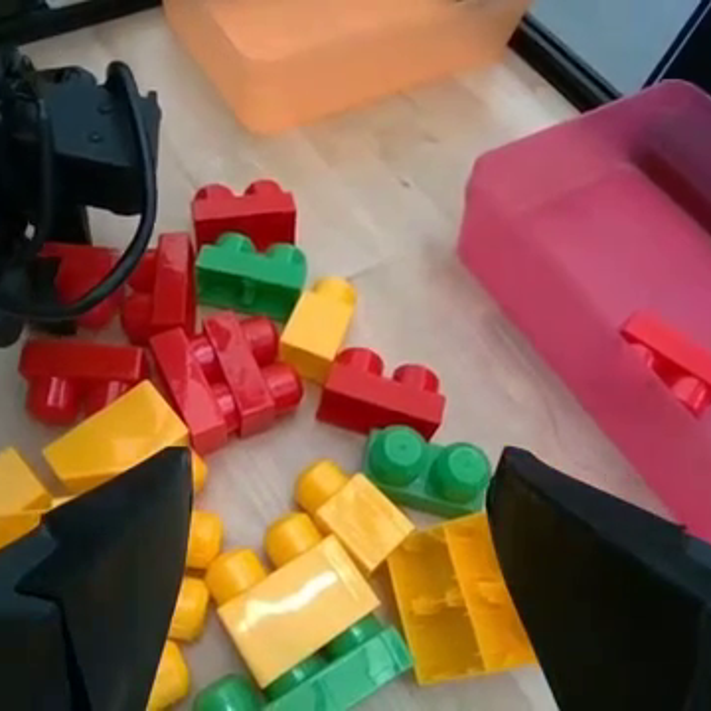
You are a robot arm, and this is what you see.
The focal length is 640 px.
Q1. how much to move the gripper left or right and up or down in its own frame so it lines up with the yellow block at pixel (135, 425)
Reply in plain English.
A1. You'd move 86 mm left and 87 mm down.

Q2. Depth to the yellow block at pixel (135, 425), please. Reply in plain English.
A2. Its depth is about 318 mm.

